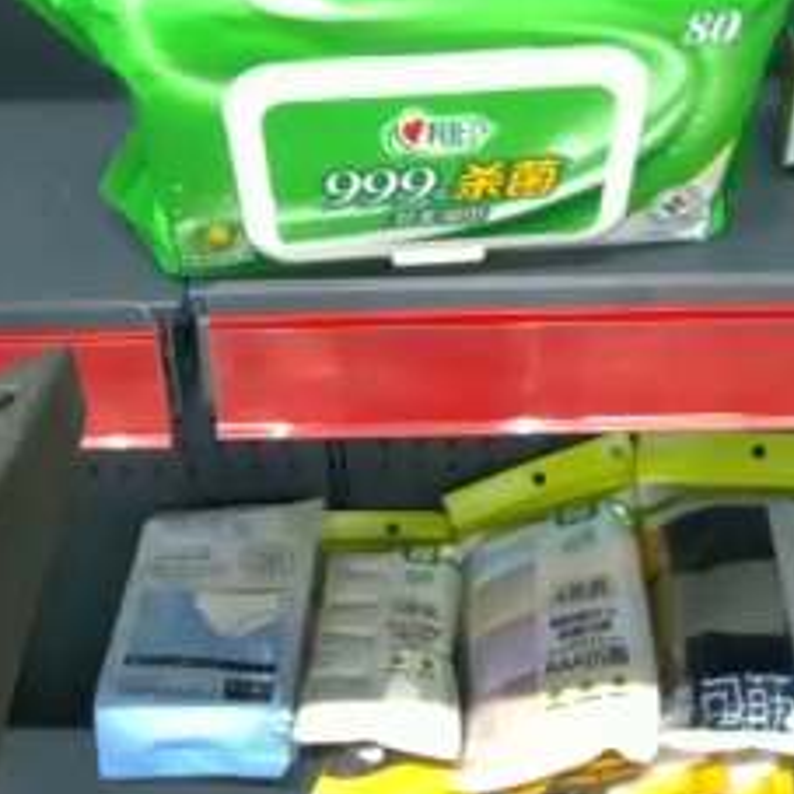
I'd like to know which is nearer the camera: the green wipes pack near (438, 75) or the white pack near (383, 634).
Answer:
The green wipes pack
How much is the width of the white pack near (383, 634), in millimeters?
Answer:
Approximately 90mm
